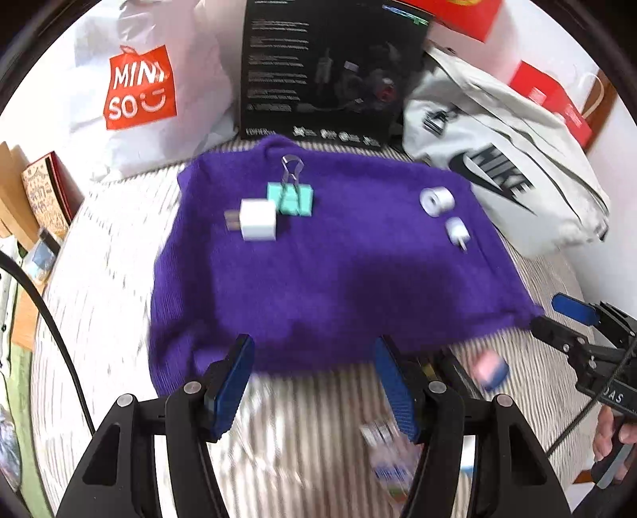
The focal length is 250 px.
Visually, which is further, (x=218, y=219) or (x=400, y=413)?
(x=218, y=219)

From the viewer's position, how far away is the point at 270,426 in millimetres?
145

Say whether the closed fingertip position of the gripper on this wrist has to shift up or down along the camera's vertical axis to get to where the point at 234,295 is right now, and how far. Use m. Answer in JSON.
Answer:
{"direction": "up", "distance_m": 0.020}

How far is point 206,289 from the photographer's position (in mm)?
177

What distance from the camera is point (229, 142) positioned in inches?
11.33

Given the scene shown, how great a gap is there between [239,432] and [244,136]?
338 mm

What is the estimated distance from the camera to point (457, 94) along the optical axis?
21.0cm

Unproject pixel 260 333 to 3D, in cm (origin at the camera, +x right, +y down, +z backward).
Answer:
(-3.9, 4.2, -17.2)

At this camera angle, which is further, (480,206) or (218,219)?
(480,206)

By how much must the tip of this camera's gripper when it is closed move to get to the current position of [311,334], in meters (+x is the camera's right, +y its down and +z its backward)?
(-0.002, 0.008, -0.047)

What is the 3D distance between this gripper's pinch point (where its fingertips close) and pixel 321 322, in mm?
53

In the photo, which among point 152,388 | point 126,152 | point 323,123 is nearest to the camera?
point 152,388

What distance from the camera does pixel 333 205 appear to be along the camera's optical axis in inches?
9.63

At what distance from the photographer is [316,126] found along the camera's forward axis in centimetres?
28.6

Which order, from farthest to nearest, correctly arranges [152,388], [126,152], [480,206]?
[480,206], [126,152], [152,388]

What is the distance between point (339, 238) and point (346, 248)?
1.1 cm

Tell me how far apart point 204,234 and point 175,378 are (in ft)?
0.42

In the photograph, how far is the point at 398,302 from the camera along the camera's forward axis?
0.660 feet

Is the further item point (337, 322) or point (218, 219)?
point (218, 219)

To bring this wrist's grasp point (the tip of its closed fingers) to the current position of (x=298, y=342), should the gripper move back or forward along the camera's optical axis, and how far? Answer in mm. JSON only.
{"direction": "forward", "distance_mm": 42}

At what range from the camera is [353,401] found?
0.530ft

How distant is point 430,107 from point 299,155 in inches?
8.29

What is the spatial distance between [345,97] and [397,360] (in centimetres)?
30.5

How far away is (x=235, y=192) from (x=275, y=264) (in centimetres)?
9.2

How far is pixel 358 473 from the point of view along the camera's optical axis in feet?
0.44

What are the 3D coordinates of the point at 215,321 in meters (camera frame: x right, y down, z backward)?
(-0.073, 0.034, -0.169)

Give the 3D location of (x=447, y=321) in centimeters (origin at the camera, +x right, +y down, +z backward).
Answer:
(12.3, 4.1, -19.9)
